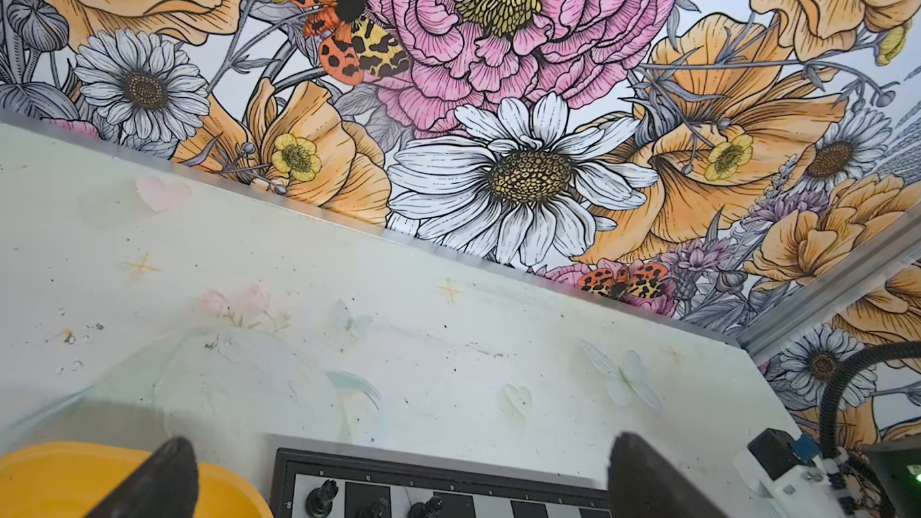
Decreasing the gripper's distance from the yellow tray at pixel x=1, y=516 requires a lateral move to the left.
Gripper direction (vertical, image) to get closer to the yellow tray at pixel x=1, y=516: down.
